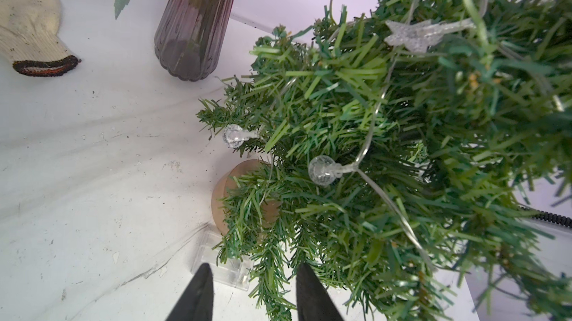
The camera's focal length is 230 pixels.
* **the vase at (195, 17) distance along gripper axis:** 27 centimeters.
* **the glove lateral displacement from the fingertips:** 32 centimeters left.
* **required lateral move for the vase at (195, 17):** Left.
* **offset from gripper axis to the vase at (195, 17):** 8 centimeters left; 9 centimeters up.
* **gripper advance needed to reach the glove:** 26 centimeters.
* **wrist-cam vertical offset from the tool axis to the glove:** 9 centimeters up.
